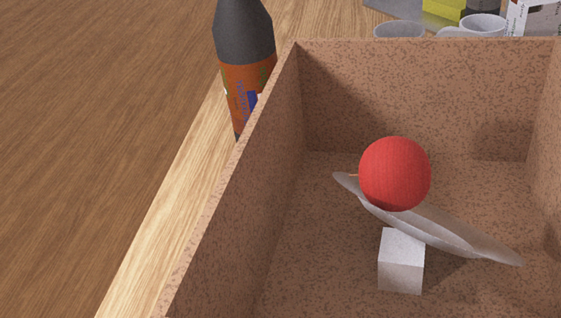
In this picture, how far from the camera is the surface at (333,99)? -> The surface at (333,99) lies at roughly 0.631 m from the camera.
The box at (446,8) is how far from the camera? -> The box at (446,8) lies at roughly 0.955 m from the camera.
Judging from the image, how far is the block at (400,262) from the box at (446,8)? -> The block at (400,262) and the box at (446,8) are 0.654 m apart.
